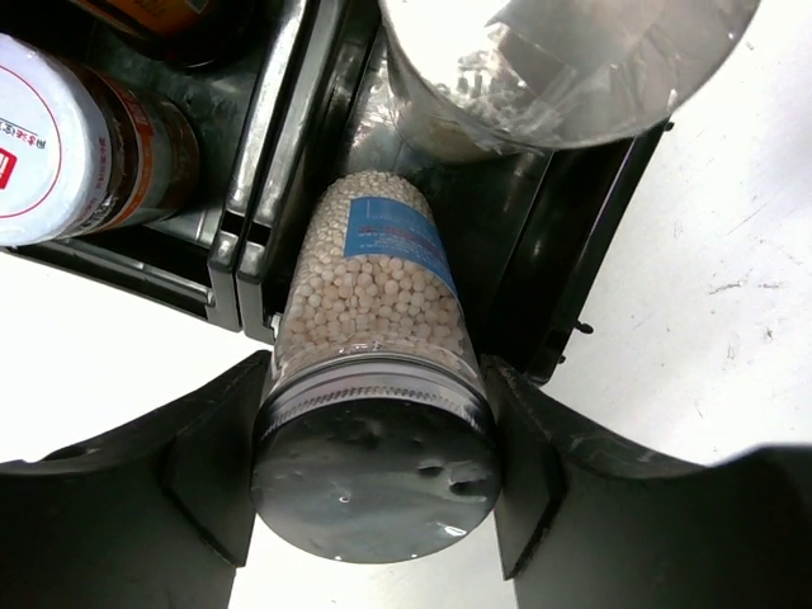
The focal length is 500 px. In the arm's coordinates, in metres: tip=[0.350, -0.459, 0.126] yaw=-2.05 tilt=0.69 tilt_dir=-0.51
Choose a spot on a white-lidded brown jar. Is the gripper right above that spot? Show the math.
White-lidded brown jar: pixel (38, 140)
Spot straight below the gripper: (378, 365)
Gap right in the image: about -0.108 m
Gap up in the image: about 0.068 m
Image right, in the arm's axes = (cos(yaw), sin(yaw)) = (cos(-2.05), sin(-2.05)) = (-0.461, -0.887)
Image up, in the arm's axes = (-sin(yaw), cos(yaw)) = (0.887, -0.461)
Move = gap right * image right + gap up * image up = -0.108 * (-0.461, -0.887) + 0.068 * (0.887, -0.461) = (0.110, 0.064) m
New position = tip + move = (0.350, -0.459) + (0.110, 0.064) = (0.460, -0.395) m
Distance to move = sqrt(0.110^2 + 0.064^2) = 0.127 m
Lined up (within 0.02 m)? 0.127 >= 0.02, so no
